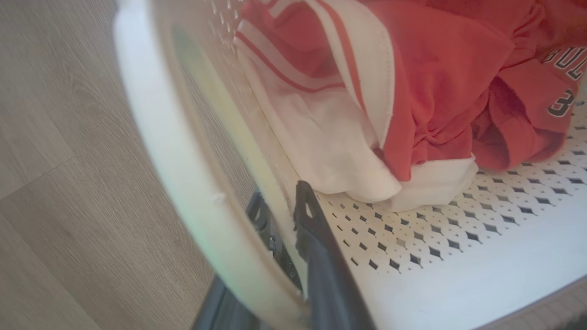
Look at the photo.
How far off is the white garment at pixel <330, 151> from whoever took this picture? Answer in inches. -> around 5.7 inches
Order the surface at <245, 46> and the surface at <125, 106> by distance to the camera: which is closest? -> the surface at <245, 46>
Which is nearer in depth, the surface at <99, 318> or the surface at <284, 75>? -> the surface at <284, 75>
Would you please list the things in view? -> A white perforated basket, red and white clothing, a dark gripper and a wood-look floor are in view.
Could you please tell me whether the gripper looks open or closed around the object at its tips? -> Nearly closed, around the rim
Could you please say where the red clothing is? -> In the white basket
